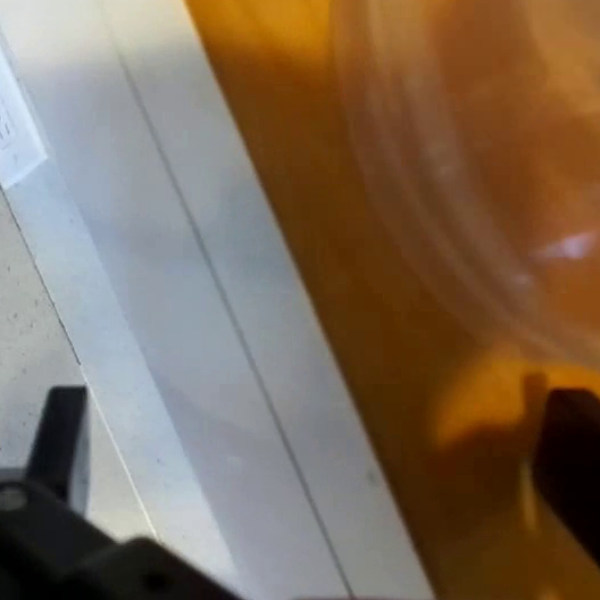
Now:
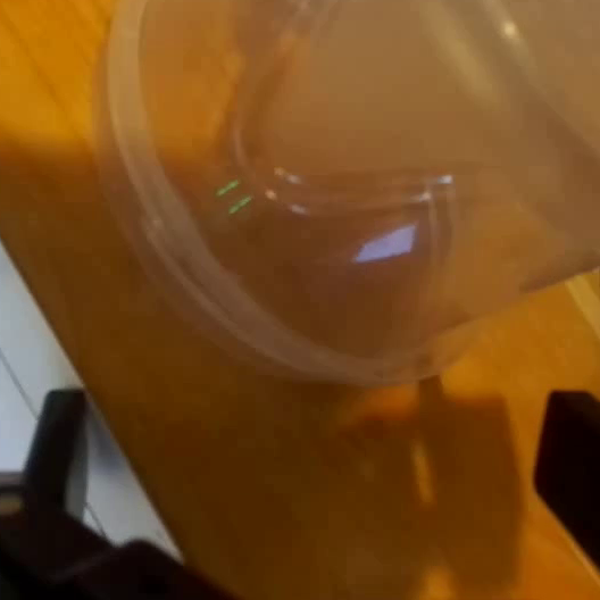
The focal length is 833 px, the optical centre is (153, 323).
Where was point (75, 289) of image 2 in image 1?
[304, 192]
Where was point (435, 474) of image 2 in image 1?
out of view
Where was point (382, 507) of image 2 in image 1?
hidden
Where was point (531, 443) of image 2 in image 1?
out of view
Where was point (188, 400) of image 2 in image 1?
[406, 332]
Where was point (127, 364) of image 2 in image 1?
[350, 283]
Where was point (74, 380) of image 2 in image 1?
[295, 293]
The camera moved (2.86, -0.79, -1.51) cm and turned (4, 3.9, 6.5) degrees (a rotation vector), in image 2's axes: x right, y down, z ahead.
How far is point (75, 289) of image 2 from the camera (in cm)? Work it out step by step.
Match in image 1: (304, 192)
Lens distortion: small
Without the rotation = (304, 192) rotated by (-4, -3.9, -6.5) degrees = (233, 239)
Shift in x = 233 − 75 = 158 px
Pixels from centre = 233 − 153 = 80 px
Depth = (focal length × move right − pixels from centre × move ahead) / shift = (833 × 2.86 − 80 × (-1.51)) / 158 = (2382.38 − (-120.8)) / 158 = 2503.18 / 158 = 15.8 cm
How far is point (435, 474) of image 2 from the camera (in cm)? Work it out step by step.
Match in image 1: out of view, so can't triangulate
Estimated depth ≈ 20.7 cm
